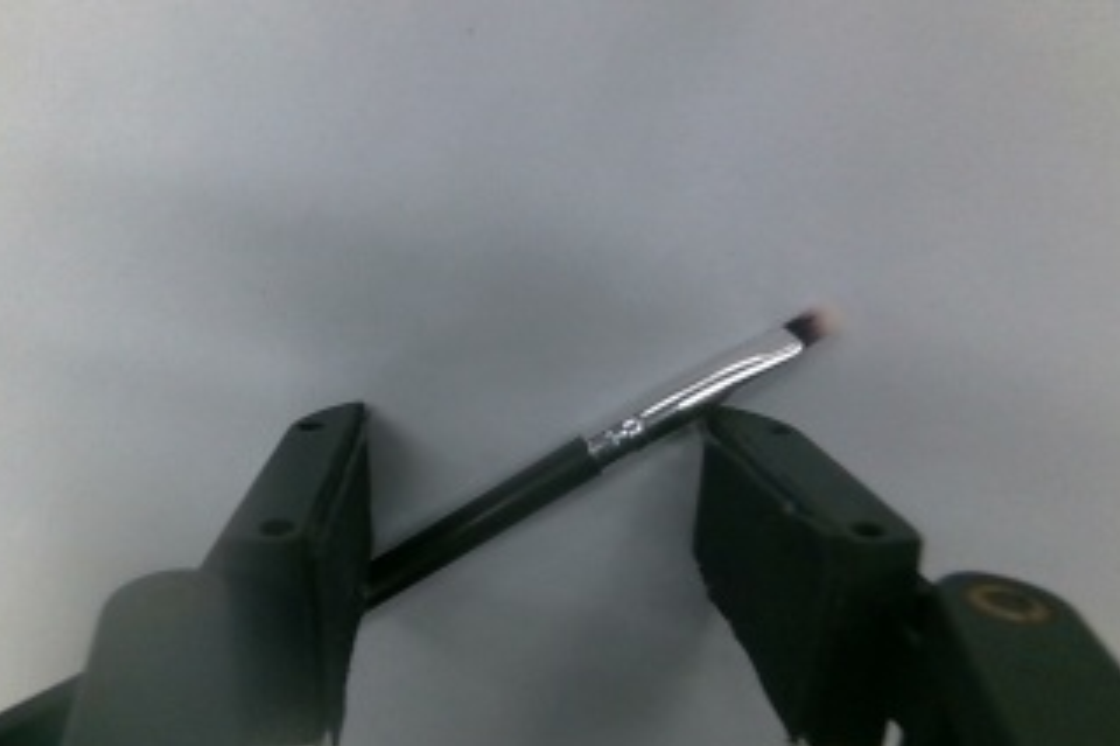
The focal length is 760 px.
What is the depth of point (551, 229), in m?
0.100
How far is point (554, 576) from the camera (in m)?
0.110
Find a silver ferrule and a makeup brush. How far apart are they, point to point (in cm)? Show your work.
Silver ferrule: pixel (761, 355), depth ≈ 10.3 cm
Makeup brush: pixel (589, 453), depth ≈ 10.6 cm
Gap across the image ≈ 2.7 cm
Depth gap = 10.6 − 10.3 = 0.3 cm
Distance = √(gap across the image² + depth gap²) = √(2.7² + 0.3²) = 2.7 cm
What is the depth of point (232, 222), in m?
0.101
